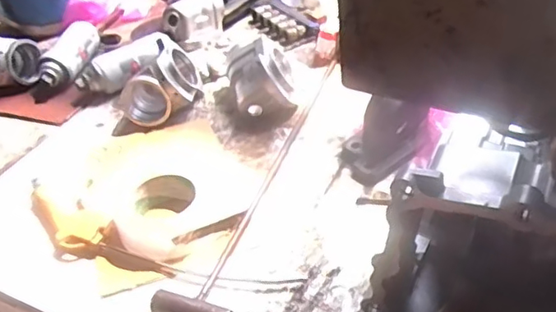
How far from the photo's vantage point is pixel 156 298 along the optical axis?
1.969 ft

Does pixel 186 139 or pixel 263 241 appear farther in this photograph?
pixel 186 139

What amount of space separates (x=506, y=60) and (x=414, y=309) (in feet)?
0.953

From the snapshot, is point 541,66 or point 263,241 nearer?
point 541,66

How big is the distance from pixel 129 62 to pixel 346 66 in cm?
70.1

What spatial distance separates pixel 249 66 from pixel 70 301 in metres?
0.405

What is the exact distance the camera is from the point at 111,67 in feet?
3.013

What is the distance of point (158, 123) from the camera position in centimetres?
87.0

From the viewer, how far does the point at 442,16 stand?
0.249 meters

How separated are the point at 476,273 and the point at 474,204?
113mm

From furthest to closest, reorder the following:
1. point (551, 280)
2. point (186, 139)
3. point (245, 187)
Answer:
point (186, 139), point (245, 187), point (551, 280)

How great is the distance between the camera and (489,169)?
1.381 feet

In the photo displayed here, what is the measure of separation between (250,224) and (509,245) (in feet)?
1.014

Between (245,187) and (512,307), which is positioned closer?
(512,307)

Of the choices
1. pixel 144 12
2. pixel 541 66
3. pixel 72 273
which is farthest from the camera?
pixel 144 12

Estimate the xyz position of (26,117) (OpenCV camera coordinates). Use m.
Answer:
(-0.392, -0.061, 0.911)

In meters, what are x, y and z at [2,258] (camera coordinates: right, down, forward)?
(-0.316, 0.117, 0.670)

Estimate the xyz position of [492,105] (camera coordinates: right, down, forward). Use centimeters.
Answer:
(9.8, -2.3, 26.8)

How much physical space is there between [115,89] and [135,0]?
0.342 meters

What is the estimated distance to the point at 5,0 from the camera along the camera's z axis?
3.745 feet

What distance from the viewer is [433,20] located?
252mm

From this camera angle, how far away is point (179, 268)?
2.131 feet

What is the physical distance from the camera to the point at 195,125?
0.864 m
